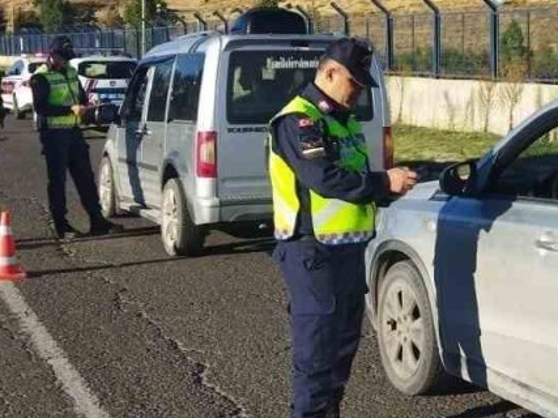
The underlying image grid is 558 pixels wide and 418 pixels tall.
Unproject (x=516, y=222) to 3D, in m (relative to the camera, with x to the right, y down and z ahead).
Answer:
(0.97, 0.06, 5.10)

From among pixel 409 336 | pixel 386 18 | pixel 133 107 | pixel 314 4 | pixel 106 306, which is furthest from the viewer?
pixel 314 4

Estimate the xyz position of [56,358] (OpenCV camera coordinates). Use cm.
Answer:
(-120, 81, 726)

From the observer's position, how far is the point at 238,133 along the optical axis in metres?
9.69

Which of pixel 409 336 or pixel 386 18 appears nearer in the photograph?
pixel 409 336

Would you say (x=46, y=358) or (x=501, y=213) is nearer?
(x=501, y=213)

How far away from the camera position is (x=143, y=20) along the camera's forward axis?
4521 cm

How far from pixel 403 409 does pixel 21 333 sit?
2809 millimetres

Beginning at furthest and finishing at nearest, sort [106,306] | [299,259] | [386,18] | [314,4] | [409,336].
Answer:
[314,4] → [386,18] → [106,306] → [409,336] → [299,259]

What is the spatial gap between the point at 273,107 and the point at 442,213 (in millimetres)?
4173

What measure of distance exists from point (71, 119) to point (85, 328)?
3.79 metres

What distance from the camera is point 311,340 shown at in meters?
5.08

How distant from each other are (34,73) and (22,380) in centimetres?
526

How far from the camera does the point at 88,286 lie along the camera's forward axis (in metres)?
9.35

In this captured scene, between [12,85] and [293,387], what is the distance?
2642 centimetres

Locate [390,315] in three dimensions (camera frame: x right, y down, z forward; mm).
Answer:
(558, 535, 6333)

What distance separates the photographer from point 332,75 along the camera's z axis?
506 centimetres

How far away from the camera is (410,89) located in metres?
24.7

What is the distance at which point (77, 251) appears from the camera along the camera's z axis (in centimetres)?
1088

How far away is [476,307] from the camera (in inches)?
212

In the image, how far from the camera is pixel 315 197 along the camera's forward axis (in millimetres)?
4994

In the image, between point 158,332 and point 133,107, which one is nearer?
point 158,332

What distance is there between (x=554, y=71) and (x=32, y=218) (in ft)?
37.4
